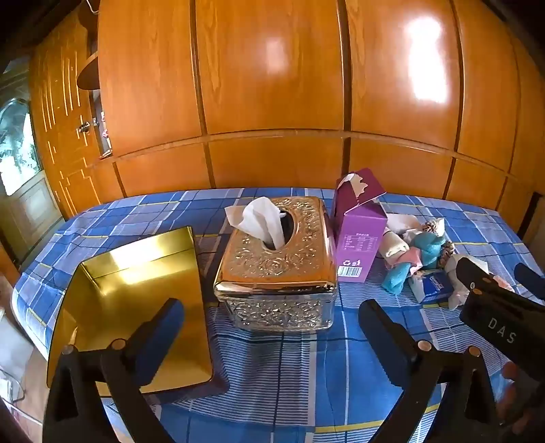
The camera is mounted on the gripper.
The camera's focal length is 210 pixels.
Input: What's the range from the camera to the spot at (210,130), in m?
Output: Looks like 0.505 m.
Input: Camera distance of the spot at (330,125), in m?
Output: The depth is 0.470 m.
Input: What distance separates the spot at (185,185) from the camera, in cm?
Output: Looks like 61.7 cm.
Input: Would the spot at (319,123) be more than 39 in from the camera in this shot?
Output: No
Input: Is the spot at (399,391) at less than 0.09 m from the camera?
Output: No
